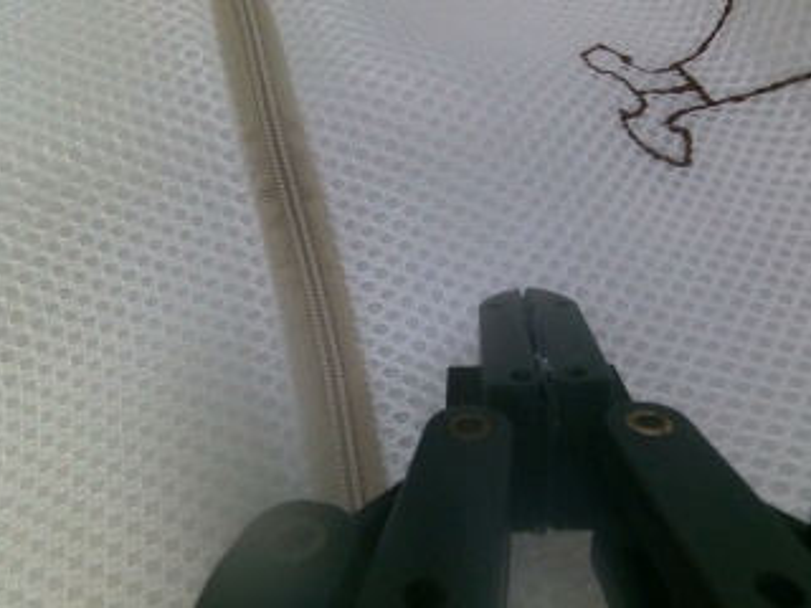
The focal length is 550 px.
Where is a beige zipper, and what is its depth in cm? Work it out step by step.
Pixel: (333, 386)
Edge pixels: (274, 257), (334, 245)
Apparent size = sqrt((334 - 274)^2 + (257 - 245)^2) = 61 px
Real size ≈ 1.2 cm
Depth = focal length * real size / apparent size = 550 * 1.2 / 61 = 10.8 cm
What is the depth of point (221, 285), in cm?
10.9
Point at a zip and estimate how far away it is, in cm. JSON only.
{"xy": [358, 475], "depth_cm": 9.6}
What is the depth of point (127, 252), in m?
0.113
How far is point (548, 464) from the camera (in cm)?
8.0
